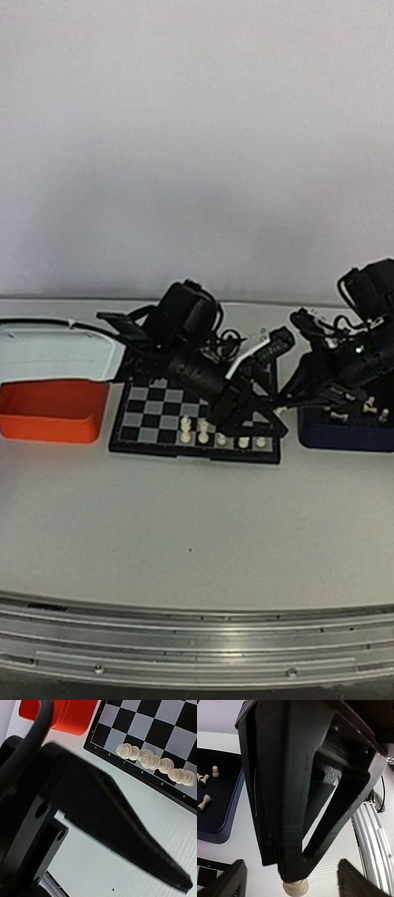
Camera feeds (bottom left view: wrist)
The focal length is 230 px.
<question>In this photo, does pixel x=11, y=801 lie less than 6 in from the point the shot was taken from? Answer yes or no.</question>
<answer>yes</answer>
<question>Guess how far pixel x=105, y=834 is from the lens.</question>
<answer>3.4 in</answer>
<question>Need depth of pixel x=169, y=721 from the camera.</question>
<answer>9.8 in</answer>
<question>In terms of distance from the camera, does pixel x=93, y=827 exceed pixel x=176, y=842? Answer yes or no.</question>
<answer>no</answer>
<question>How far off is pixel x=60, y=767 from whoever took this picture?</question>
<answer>3.2 in</answer>
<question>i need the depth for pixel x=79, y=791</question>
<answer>3.3 in</answer>
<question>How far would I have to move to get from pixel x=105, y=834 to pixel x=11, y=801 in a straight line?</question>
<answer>1.6 in</answer>
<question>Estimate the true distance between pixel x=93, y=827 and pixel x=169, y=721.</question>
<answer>8.2 in</answer>
